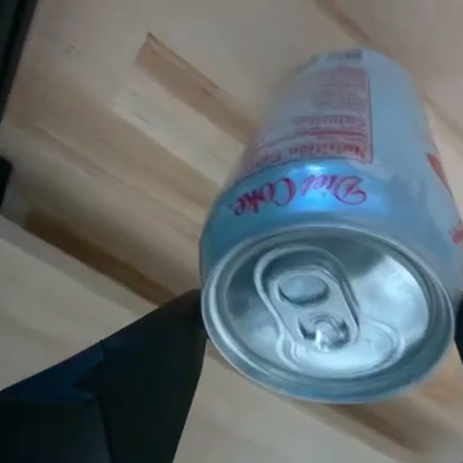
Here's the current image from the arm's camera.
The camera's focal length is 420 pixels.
Question: What would it take, sideways and vertically, for the arm to point at the silver Diet Coke can @ (327, 278)? Use meters. Answer in a sentence.
Answer: To aim the arm at the silver Diet Coke can @ (327, 278), jog it 0.002 meters to the left and 0.015 meters up.

